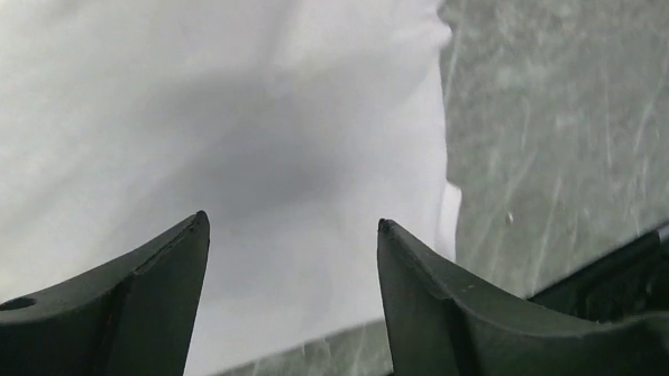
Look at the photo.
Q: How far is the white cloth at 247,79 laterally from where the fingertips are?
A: 0.026 m left
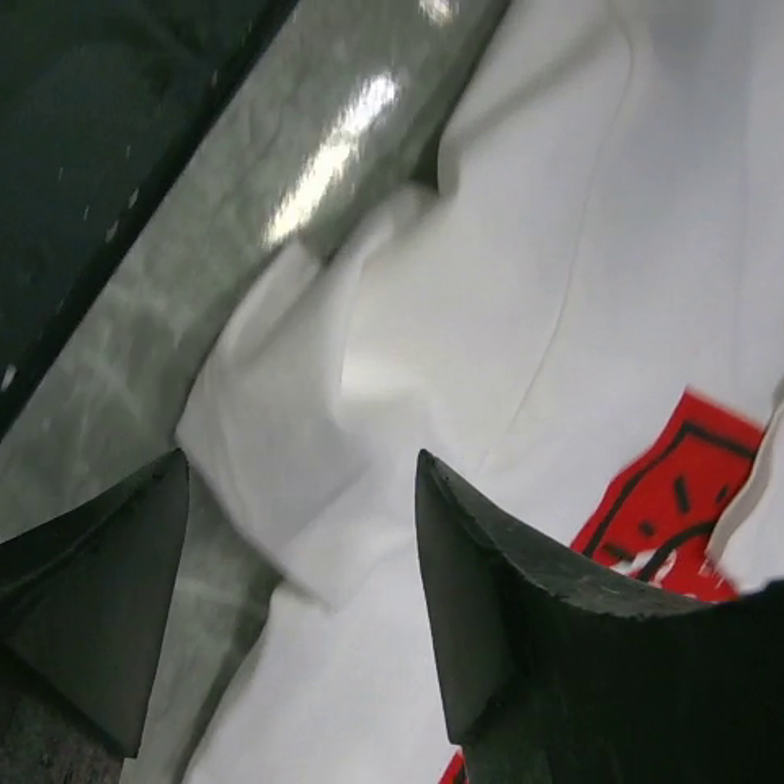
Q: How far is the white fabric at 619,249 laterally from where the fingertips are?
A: 0.115 m right
